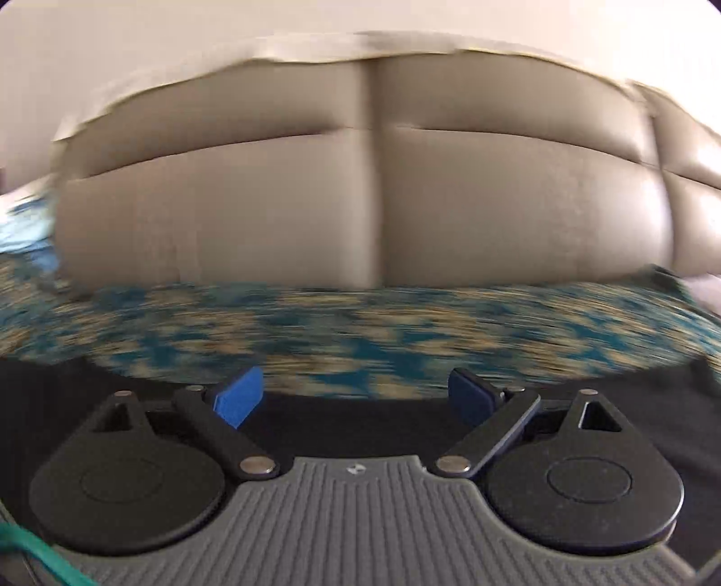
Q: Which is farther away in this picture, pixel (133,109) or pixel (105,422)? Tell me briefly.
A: pixel (133,109)
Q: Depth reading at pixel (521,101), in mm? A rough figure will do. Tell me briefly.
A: Close to 460 mm.
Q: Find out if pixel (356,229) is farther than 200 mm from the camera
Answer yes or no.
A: Yes
